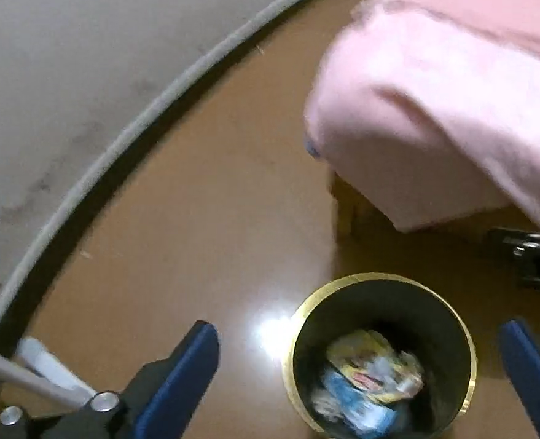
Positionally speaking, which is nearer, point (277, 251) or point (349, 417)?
point (349, 417)

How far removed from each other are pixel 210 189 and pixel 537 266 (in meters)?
0.84

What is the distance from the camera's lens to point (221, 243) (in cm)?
83.1

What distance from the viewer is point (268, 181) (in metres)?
0.92

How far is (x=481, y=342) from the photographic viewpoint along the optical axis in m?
0.64

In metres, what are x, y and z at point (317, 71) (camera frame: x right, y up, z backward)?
(0.145, 0.502, -1.211)

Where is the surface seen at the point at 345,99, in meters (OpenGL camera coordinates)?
(0.086, 0.144, -0.428)

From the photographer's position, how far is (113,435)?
7.3cm

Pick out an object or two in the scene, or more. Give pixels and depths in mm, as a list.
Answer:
- pink blanket (539, 98): 441 mm
- white mop handle (48, 375): 647 mm

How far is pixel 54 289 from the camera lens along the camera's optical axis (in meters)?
0.79

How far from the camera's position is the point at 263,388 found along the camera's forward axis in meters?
0.64

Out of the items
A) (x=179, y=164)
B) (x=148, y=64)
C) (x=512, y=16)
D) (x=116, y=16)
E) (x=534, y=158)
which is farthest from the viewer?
(x=179, y=164)

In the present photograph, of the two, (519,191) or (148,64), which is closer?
(519,191)

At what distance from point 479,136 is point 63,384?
83.4 cm

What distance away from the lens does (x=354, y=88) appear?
1.392 feet

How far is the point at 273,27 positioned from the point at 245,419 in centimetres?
133.4

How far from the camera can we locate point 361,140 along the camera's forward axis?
1.414 feet

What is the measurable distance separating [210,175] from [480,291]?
2.284ft
